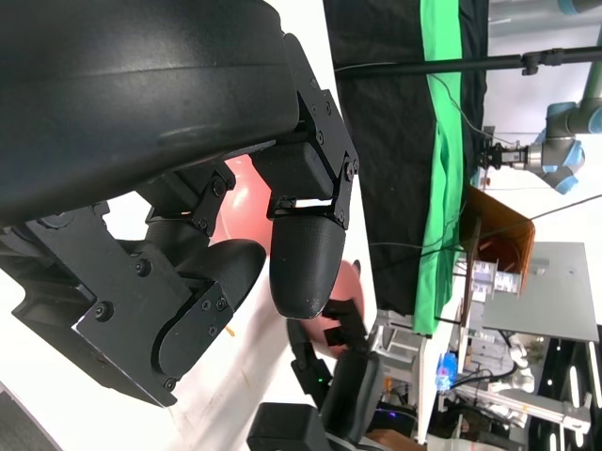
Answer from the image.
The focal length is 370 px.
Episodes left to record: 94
[request] Which is the more distant of the green cloth at [442, 178] and point [267, 303]? Answer in a sentence.
[reply] Comparing point [267, 303] and the green cloth at [442, 178], the more distant object is the green cloth at [442, 178].
[request] Depth to point [471, 81], please. Answer in a sentence.
[reply] Seen from the camera, point [471, 81] lies at a depth of 100.9 cm.
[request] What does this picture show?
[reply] It shows a sideways view of black robotic grippers working with pinkish-red objects at a white table in a cluttered lab.
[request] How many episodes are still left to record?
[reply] 94 episodes
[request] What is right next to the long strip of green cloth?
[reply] Black cloth
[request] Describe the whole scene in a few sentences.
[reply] Black robotic fingers fill much of the near view over a white table, with pinkish-red objects behind them and another dark gripper further off. Beyond the table are black and green cloths. A robot arm and assorted lab equipment are in the background, and the view is turned on its side.
